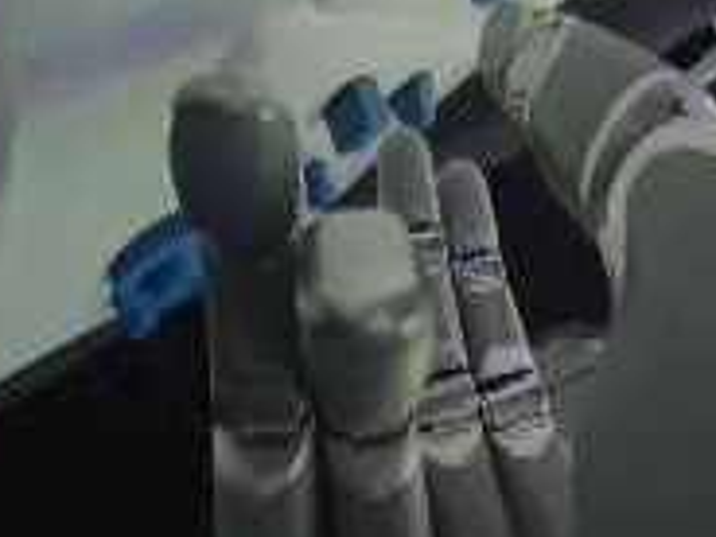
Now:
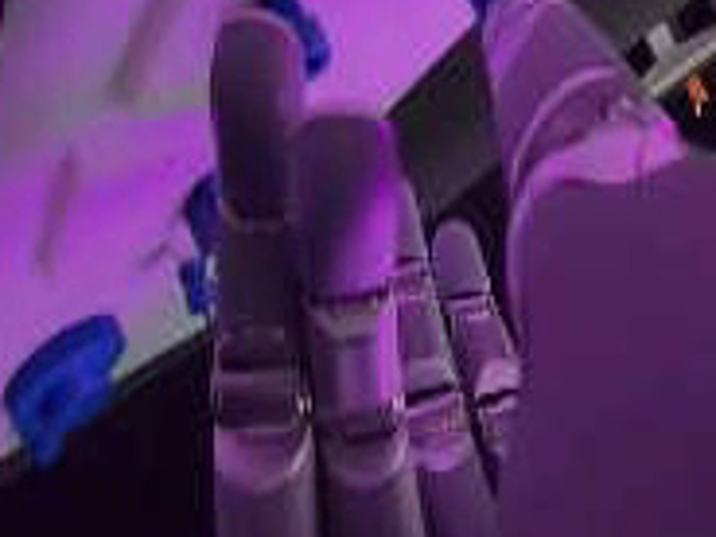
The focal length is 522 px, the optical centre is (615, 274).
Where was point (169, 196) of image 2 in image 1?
[311, 98]
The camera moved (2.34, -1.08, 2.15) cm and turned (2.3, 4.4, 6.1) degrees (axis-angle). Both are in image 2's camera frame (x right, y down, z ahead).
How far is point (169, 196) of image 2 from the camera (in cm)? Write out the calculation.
Match in image 1: (311, 98)
Lens distortion: too large to triangulate
Depth by eye ≈ 13.5 cm
